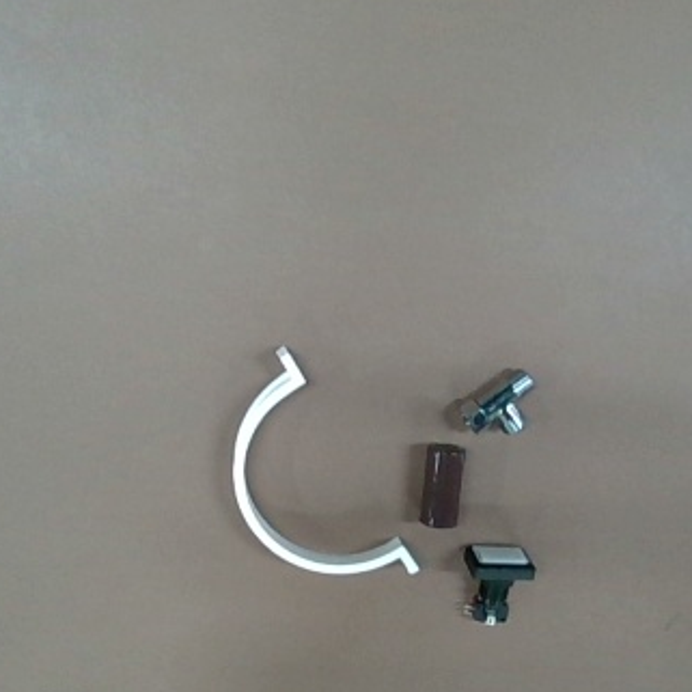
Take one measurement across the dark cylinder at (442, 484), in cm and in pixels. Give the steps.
Physical size: about 6.3 cm
Endpoints: (438, 527), (446, 446)
Size in pixels = sqrt((446 - 438)^2 + (527 - 446)^2) = 81 px
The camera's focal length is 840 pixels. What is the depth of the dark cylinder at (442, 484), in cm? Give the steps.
Depth = focal length * physical size / size in pixels = 840 * 6.3 / 81 = 65.3 cm
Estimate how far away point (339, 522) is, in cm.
65.0
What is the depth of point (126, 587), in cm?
63.2
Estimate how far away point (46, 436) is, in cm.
59.7
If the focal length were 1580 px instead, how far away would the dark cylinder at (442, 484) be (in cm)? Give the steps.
Depth = focal length * physical size / size in pixels = 1580 * 6.3 / 81 = 122.9 cm
